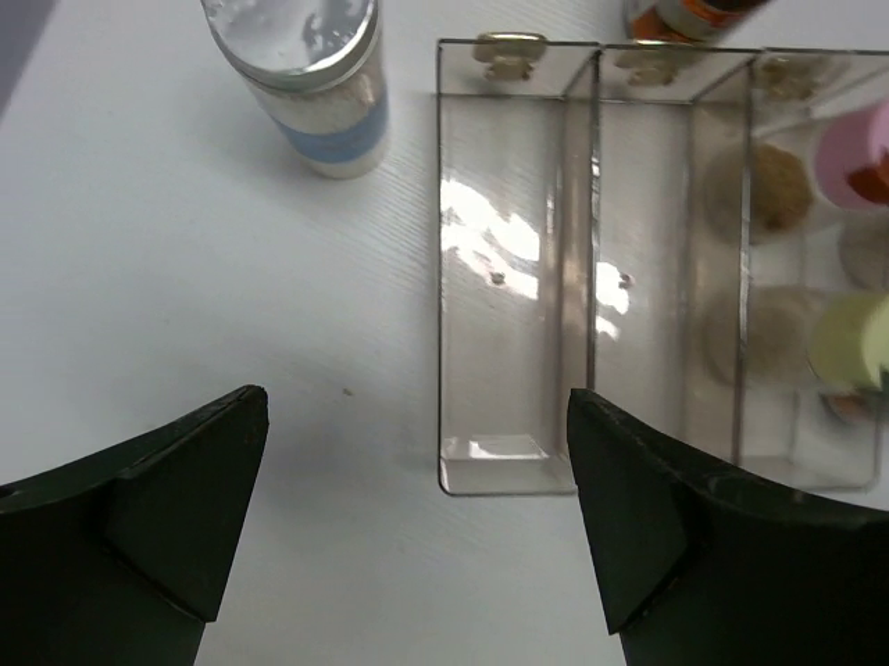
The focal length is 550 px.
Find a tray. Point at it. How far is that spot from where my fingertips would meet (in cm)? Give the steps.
Where the fingertips would meet: pixel (414, 399), depth ~ 14.9 cm
Tray: pixel (585, 267), depth ~ 33.1 cm
Forward = object depth - fingertip depth = 33.1 - 14.9 = 18.2 cm
Right of the fingertips ~ 9.7 cm
Down from the fingertips ~ -6.0 cm
Straight-line distance = sqrt(forward**2 + right**2 + down**2) = sqrt(18.2**2 + 9.7**2 + (-6.0)**2) = 21.5 cm
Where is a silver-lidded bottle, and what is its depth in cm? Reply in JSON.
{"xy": [307, 56], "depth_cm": 17.4}
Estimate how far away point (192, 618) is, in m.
0.106
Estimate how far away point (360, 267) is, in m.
0.327
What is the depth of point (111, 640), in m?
0.081
